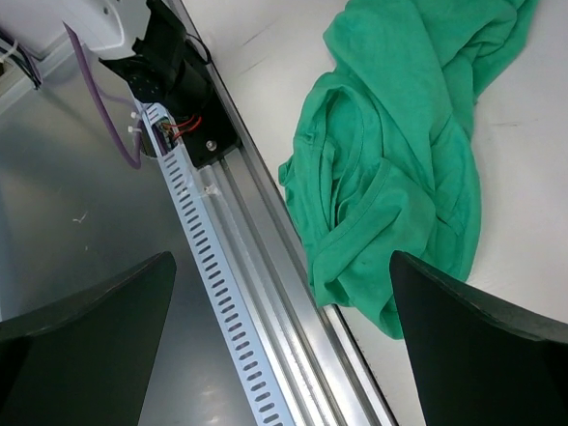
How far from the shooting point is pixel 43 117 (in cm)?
64.1

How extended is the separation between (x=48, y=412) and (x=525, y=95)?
43.8cm

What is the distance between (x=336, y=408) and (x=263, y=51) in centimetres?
43.4

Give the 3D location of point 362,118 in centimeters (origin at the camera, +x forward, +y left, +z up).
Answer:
(37.2, -7.7, 9.3)

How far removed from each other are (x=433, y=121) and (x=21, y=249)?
1.996ft

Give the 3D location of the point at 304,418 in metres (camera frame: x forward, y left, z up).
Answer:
(0.370, -0.021, -0.205)

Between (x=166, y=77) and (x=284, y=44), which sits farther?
(x=284, y=44)

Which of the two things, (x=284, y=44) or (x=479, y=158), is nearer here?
(x=479, y=158)

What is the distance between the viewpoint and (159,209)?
500 millimetres

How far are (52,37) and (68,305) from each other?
75.3 cm

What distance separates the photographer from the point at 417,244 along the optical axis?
1.091 ft

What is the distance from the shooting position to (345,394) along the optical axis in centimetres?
36.1

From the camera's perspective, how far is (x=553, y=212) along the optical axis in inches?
13.22

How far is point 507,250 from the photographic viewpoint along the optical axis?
0.342m

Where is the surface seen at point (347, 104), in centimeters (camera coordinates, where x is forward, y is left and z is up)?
(38.7, -6.5, 11.1)

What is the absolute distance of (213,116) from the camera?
486 millimetres

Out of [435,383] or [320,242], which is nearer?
[435,383]

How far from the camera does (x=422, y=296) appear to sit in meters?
0.118

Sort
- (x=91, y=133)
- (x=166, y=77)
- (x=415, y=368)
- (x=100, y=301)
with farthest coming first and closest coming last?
(x=91, y=133), (x=166, y=77), (x=415, y=368), (x=100, y=301)

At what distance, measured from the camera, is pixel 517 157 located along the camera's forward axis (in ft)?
1.172

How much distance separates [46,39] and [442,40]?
2.176ft

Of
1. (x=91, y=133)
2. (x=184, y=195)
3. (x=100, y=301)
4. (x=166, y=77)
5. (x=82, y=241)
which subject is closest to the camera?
(x=100, y=301)

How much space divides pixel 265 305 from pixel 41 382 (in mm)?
349
